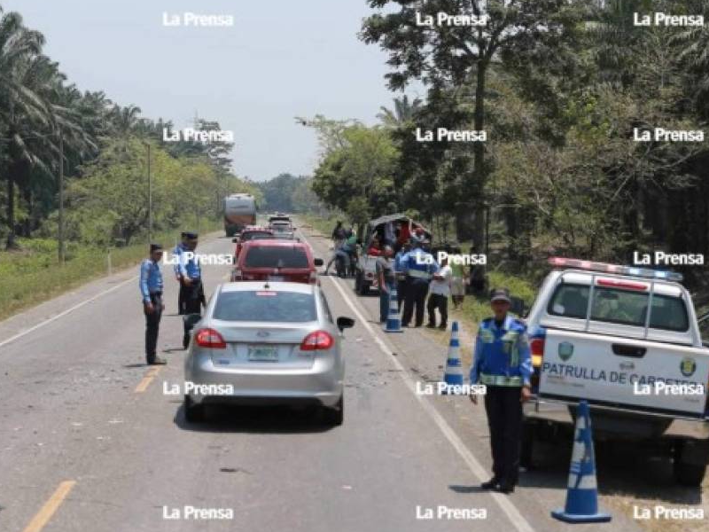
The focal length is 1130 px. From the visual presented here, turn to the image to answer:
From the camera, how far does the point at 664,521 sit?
8980mm

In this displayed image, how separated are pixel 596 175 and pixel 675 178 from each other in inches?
138

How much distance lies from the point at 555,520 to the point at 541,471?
2101 mm

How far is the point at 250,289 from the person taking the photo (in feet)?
42.8

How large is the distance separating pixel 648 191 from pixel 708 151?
2.85 m

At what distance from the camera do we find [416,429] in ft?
41.0

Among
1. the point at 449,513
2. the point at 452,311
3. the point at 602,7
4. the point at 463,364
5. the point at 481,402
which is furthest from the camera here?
the point at 602,7

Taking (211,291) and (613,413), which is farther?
(211,291)

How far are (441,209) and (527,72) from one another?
542 inches

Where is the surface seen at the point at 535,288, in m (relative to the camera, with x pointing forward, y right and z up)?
(34.62, 5.57, -0.69)

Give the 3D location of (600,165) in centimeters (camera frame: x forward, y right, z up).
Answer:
(3302, 720, 295)

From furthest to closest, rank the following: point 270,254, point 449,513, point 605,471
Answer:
1. point 270,254
2. point 605,471
3. point 449,513

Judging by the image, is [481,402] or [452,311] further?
[452,311]

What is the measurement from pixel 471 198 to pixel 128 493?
90.9ft

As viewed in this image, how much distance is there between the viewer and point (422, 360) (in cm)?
1882

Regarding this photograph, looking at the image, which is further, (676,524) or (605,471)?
(605,471)

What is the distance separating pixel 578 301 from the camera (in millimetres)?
11336

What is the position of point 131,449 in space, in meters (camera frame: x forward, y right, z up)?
(10.97, -2.17, -1.79)

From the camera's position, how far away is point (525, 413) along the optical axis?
10.3m

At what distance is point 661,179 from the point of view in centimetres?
3726

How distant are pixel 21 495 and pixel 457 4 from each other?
28267 millimetres

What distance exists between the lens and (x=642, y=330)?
1115cm

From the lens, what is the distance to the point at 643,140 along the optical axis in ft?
109
